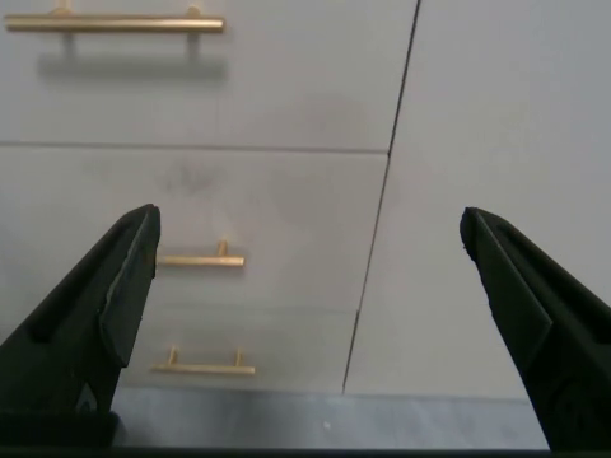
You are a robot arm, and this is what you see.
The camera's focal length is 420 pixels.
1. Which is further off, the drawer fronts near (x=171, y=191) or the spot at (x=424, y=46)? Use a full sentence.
Of the drawer fronts near (x=171, y=191) and the spot at (x=424, y=46), the camera is farther from the drawer fronts near (x=171, y=191).
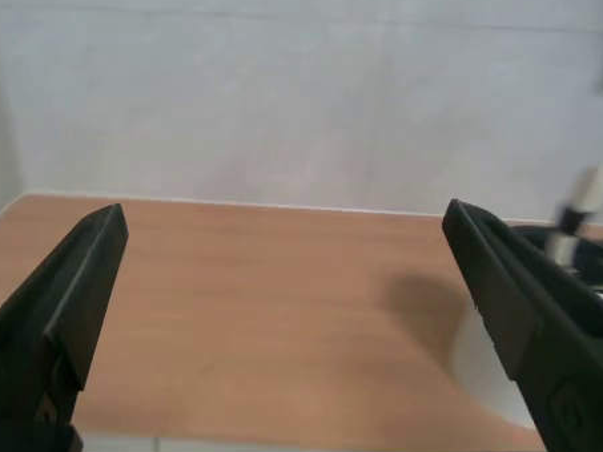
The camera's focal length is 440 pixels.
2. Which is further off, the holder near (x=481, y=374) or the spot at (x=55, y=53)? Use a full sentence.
Of the holder near (x=481, y=374) and the spot at (x=55, y=53), the camera is farther from the spot at (x=55, y=53).
